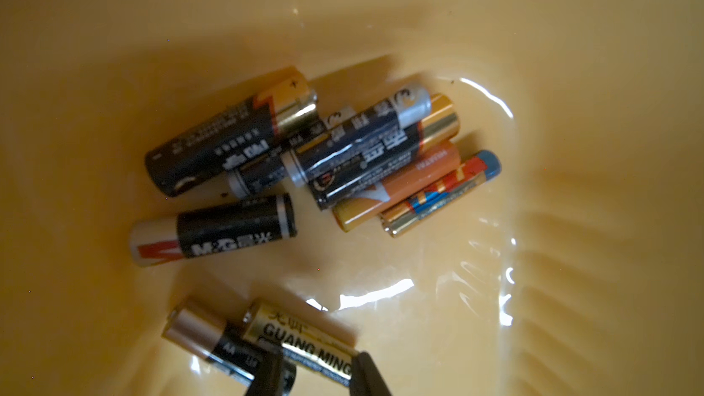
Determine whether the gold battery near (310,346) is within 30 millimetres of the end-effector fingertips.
yes
